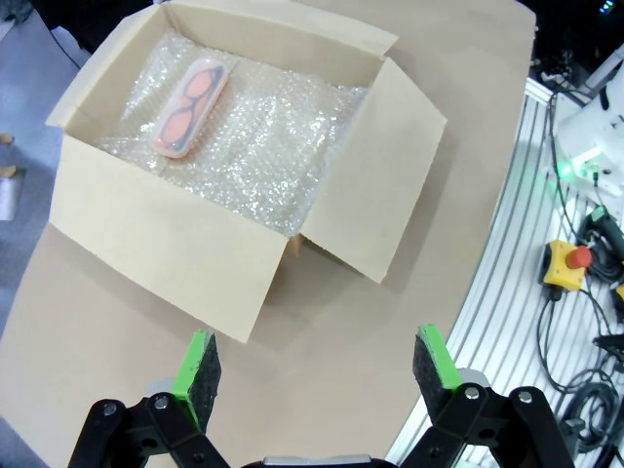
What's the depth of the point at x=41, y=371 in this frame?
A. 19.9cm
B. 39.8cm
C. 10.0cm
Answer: B. 39.8cm
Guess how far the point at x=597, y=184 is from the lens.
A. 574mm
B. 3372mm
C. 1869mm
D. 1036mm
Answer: A. 574mm
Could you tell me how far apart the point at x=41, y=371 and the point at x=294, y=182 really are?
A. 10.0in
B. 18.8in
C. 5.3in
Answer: B. 18.8in
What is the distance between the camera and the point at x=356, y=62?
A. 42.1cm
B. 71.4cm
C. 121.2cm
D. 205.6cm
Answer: A. 42.1cm
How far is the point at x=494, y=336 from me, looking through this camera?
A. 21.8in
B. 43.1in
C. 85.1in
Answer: A. 21.8in
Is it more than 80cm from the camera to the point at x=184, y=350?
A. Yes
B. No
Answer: B. No
